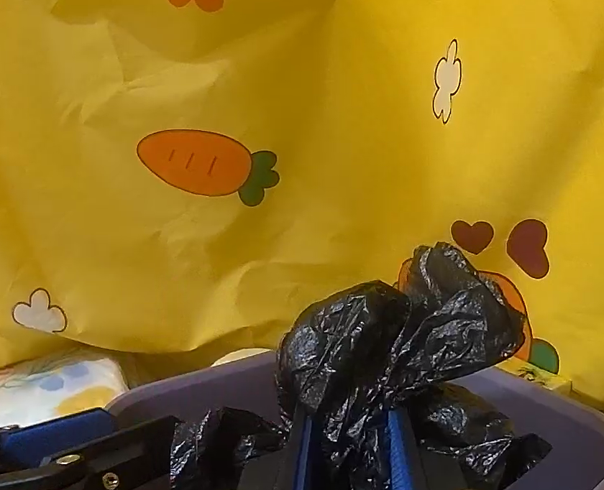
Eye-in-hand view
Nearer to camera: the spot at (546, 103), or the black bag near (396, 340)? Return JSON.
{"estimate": "black bag near (396, 340)"}

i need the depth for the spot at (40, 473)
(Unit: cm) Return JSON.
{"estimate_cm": 8.4}

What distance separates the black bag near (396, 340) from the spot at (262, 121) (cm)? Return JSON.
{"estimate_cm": 43.0}

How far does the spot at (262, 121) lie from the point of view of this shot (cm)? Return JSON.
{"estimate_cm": 50.0}

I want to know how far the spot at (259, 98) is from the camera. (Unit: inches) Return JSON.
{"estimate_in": 19.4}

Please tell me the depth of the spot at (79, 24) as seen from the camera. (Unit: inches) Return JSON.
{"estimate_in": 17.3}

